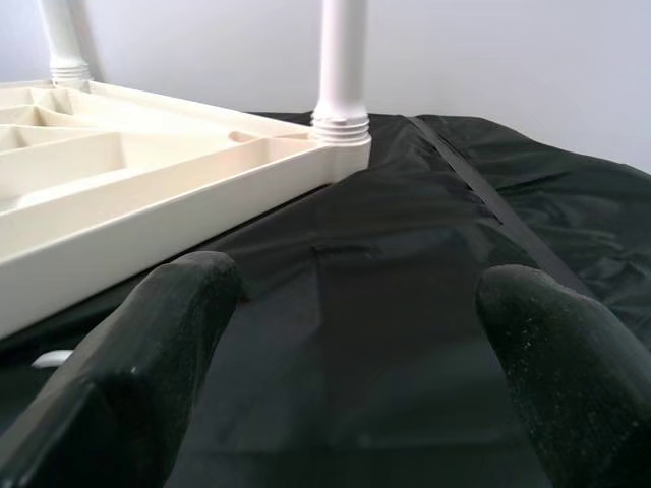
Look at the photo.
**Question:** depth from camera for the surface at 194,226
1: 0.253 m
2: 0.446 m
**Answer:** 1

**Question:** Would the surface at 149,280 be more than 0.1 m from the camera in this shot?
1: Yes
2: No
**Answer:** 2

**Question:** Let me know the depth of the surface at 74,144.
1: 0.348 m
2: 0.225 m
**Answer:** 1

**Question:** i need the depth for the surface at 236,137
1: 0.397 m
2: 0.200 m
3: 0.051 m
4: 0.101 m
**Answer:** 1

**Question:** By what amount is the surface at 466,176 deeper than the surface at 413,232?
1: 0.053 m
2: 0.115 m
3: 0.251 m
4: 0.024 m
**Answer:** 2

**Question:** I want to know how far the surface at 34,262 is from the camera.
1: 0.115 m
2: 0.180 m
**Answer:** 2

**Question:** Tell me how far it is between the surface at 413,232 and the surface at 149,280.
1: 0.210 m
2: 0.140 m
**Answer:** 1

